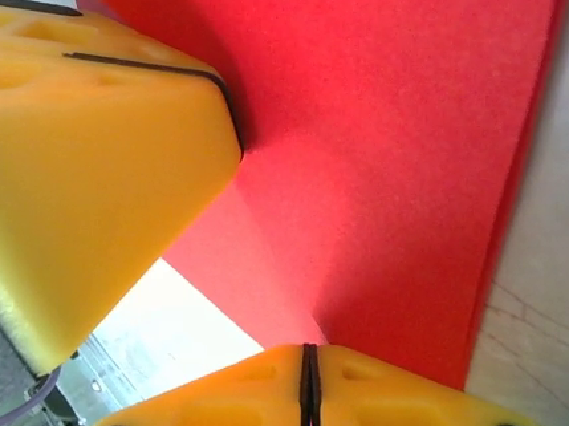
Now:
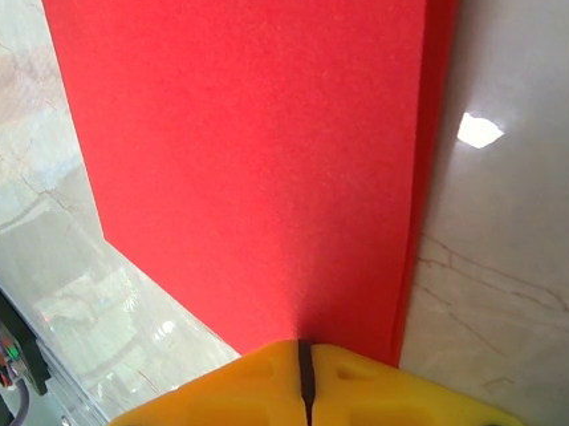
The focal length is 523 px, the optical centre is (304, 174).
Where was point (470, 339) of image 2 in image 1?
[538, 391]
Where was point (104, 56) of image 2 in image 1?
hidden
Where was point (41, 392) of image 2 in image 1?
[73, 356]
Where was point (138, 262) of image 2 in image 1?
[172, 256]
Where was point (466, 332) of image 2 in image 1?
[534, 384]
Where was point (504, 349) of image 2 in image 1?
out of view
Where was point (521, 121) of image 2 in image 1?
out of view
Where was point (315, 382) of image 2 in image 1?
on the gripper
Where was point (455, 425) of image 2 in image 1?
on the gripper
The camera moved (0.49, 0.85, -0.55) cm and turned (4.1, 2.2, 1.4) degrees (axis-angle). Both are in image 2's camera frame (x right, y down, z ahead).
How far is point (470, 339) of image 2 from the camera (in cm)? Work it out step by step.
Same point in image 1: (538, 391)
Lens distortion: small
Without the rotation = (538, 391) rotated by (-4.1, -2.2, -1.4) degrees = (527, 426)
Shift in y = 426 - 339 = 87 px
Pixels from centre = 426 - 174 = 252 px
Depth = (focal length * move down - pixels from centre * move ahead) / shift = (523 * 0.85 - 252 * (-0.55)) / 87 = (444.55 - (-138.6)) / 87 = 583.15 / 87 = 6.7 cm
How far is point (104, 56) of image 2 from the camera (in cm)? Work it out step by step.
Same point in image 1: hidden, so can't triangulate
Depth ≈ 10.0 cm
